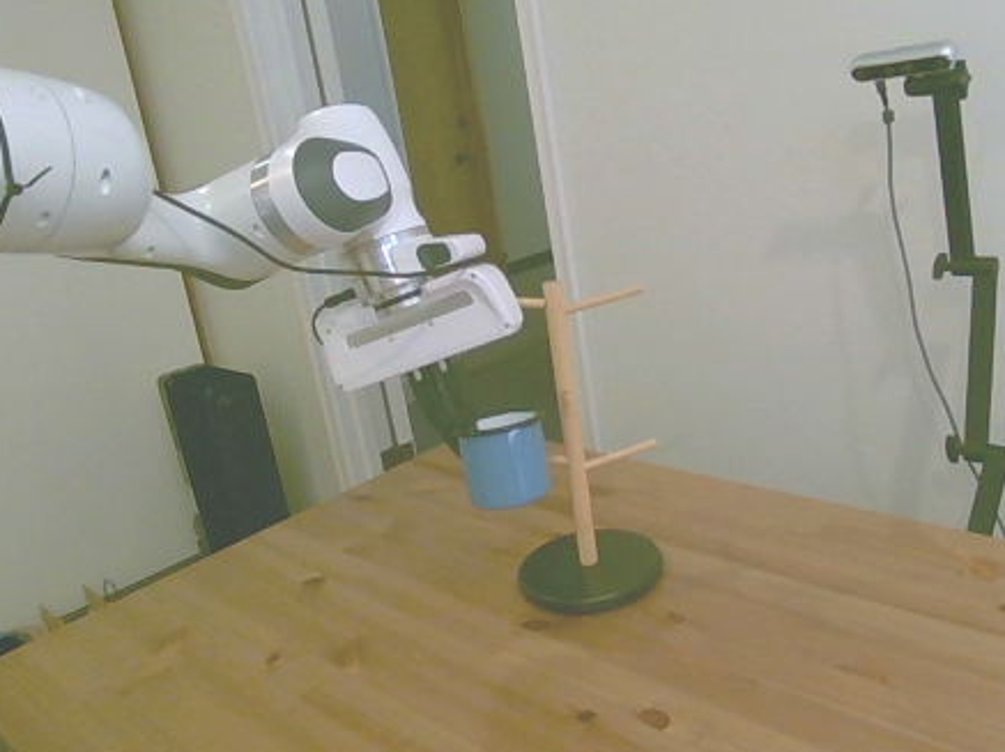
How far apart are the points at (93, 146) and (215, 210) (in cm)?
23.0
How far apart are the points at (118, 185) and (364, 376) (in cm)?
35.9
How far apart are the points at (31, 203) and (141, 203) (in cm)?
7.3
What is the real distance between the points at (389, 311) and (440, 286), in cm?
6.2
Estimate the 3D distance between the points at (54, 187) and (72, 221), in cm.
2.6
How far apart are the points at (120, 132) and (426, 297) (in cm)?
33.3
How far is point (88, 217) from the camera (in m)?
0.549
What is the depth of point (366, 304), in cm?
87.2
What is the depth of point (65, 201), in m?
0.534
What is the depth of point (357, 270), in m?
0.841
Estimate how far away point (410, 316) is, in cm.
86.6
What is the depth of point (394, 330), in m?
0.869
